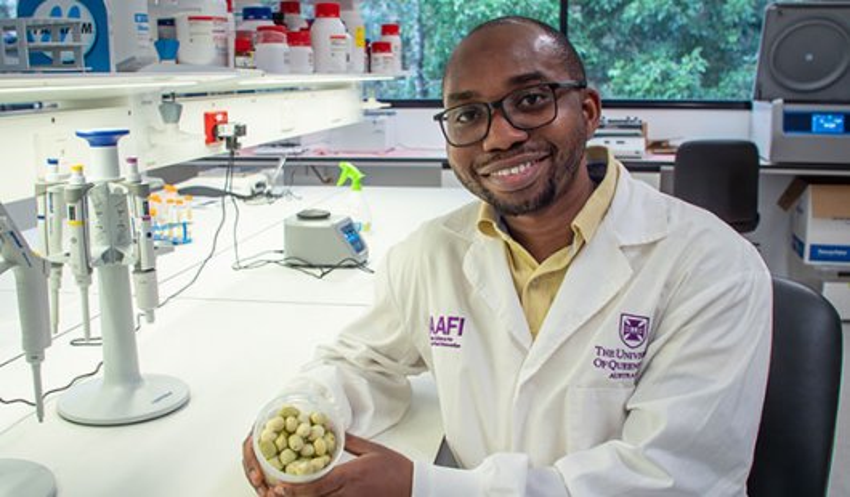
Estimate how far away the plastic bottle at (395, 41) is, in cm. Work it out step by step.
Opposite edges: (391, 22), (396, 73)
Actual size ~ 20.4 cm
Size in the image = sqrt((396 - 391)**2 + (73 - 22)**2) = 51 px
Focal length ~ 820 px
Distance = focal length * actual size / size in the image = 820 * 20.4 / 51 = 328.0 cm
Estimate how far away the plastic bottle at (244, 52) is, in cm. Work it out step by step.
Opposite edges: (244, 31), (243, 68)
Actual size ~ 9.1 cm
Size in the image = sqrt((244 - 243)**2 + (68 - 31)**2) = 37 px
Distance = focal length * actual size / size in the image = 820 * 9.1 / 37 = 201.7 cm
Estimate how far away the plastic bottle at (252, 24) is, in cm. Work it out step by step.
Opposite edges: (254, 5), (254, 45)
Actual size ~ 10.7 cm
Size in the image = 45 - 5 = 40 px
Distance = focal length * actual size / size in the image = 820 * 10.7 / 40 = 219.3 cm
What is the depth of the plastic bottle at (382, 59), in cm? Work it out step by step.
Opposite edges: (382, 40), (382, 74)
Actual size ~ 13.0 cm
Size in the image = 74 - 40 = 34 px
Distance = focal length * actual size / size in the image = 820 * 13.0 / 34 = 313.5 cm
